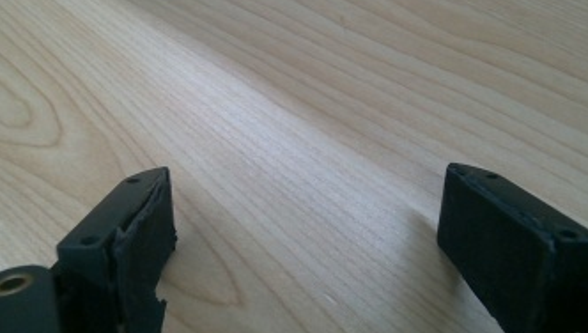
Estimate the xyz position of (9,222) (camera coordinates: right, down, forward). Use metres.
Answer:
(-0.082, 0.016, 0.107)

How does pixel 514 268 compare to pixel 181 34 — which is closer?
pixel 514 268

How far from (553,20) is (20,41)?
205 mm

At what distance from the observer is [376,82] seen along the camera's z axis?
0.135 metres

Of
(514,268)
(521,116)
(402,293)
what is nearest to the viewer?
(514,268)

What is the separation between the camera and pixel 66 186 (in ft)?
0.369

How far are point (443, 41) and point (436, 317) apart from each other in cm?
9.8

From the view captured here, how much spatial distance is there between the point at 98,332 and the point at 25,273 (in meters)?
0.015

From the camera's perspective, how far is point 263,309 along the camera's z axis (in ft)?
0.325

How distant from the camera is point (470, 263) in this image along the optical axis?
0.083m

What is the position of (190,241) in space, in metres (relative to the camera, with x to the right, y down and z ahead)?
(-0.029, 0.021, 0.107)

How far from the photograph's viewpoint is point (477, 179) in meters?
0.084

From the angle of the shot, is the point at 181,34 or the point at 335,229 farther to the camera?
the point at 181,34

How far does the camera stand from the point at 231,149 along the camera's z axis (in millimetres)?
121

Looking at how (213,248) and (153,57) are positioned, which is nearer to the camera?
(213,248)

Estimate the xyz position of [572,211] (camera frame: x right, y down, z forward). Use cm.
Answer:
(8.1, 1.3, 11.5)

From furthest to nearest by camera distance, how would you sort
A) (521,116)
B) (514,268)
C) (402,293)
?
(521,116) → (402,293) → (514,268)

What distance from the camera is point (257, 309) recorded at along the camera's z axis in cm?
9.9

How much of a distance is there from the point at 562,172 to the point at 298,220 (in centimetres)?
8.2

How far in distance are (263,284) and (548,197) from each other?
3.44 inches

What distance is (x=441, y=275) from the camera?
4.13 inches

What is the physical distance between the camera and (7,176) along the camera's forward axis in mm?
113

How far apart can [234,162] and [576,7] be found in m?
0.148
